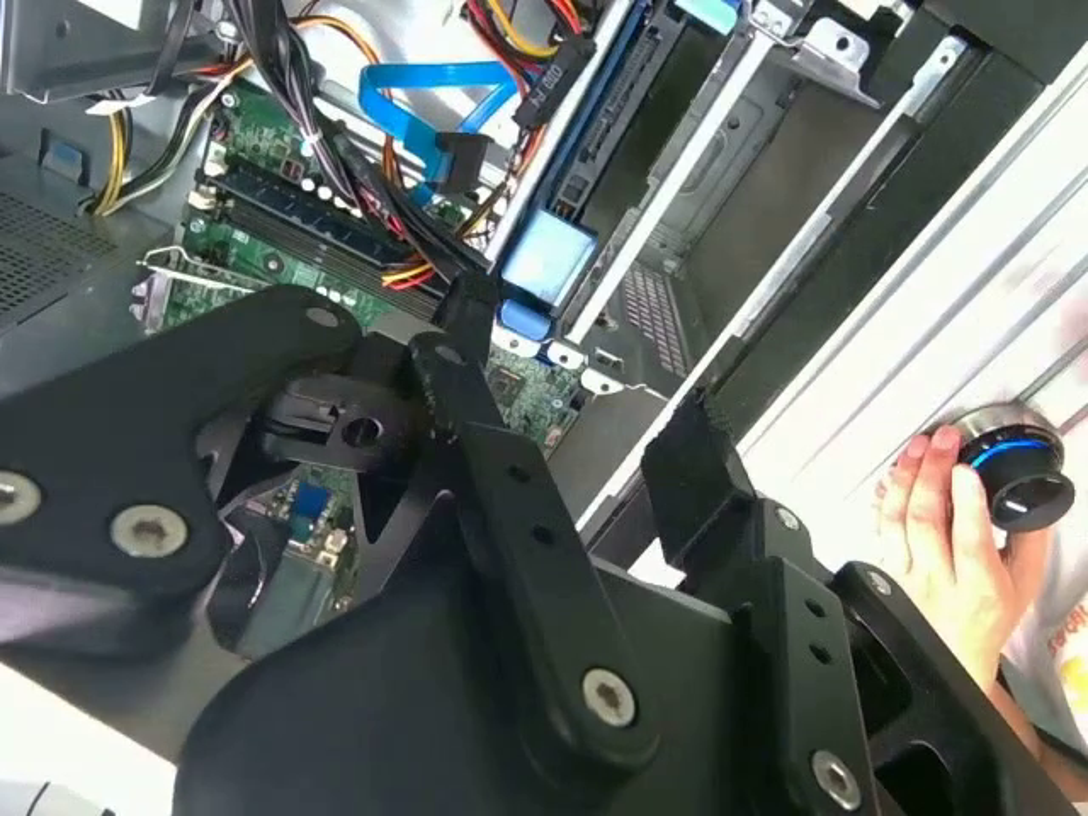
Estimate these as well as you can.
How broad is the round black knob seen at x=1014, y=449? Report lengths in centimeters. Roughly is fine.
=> Close to 5 centimeters.
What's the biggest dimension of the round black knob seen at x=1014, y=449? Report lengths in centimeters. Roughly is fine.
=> I'd put the round black knob seen at x=1014, y=449 at 8 centimeters.
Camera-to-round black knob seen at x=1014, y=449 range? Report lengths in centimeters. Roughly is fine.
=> Roughly 39 centimeters.
